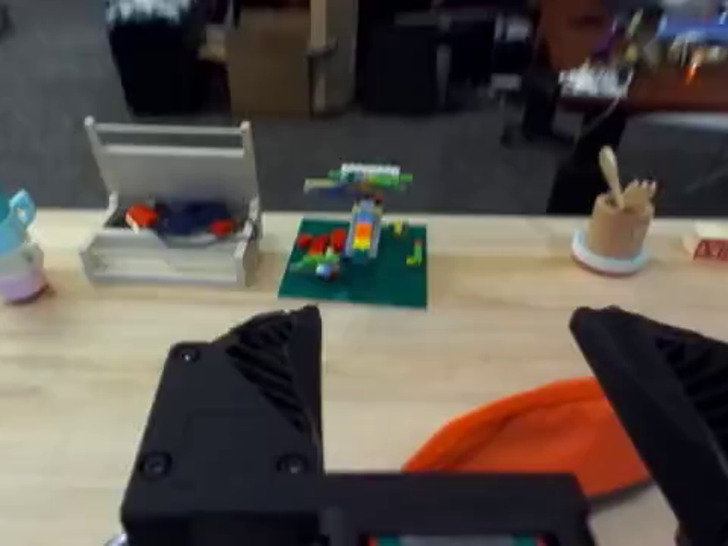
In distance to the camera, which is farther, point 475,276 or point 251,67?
point 251,67

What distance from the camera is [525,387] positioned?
20.14 inches

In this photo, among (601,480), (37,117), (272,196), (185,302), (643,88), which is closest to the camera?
(601,480)

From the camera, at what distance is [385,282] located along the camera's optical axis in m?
0.619

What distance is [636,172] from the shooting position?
272.1 centimetres

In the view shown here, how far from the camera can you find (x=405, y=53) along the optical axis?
306.4 centimetres

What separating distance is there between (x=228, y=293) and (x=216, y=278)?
0.022 metres

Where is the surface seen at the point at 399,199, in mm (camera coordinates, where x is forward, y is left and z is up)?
(2480, -156, 327)

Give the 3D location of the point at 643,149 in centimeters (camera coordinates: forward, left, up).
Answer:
(291.8, -141.1, 62.5)

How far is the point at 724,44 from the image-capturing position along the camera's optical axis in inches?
66.98

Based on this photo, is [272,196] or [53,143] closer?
[272,196]

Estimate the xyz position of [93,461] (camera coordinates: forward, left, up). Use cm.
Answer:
(43.0, 21.9, -15.3)

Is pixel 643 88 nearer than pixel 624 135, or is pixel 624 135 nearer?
pixel 643 88

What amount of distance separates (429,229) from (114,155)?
1.272ft

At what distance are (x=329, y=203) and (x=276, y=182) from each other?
0.308 meters

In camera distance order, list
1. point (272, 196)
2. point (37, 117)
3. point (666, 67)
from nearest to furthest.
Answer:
1. point (666, 67)
2. point (272, 196)
3. point (37, 117)

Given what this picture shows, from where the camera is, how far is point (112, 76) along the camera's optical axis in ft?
12.376

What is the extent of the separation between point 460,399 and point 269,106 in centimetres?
298.2

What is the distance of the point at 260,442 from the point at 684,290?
2.104ft

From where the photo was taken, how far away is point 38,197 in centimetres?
247.5

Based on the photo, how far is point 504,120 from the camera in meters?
3.203

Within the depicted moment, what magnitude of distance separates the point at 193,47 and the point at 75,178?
1.040 m

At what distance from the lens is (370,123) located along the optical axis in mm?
3166
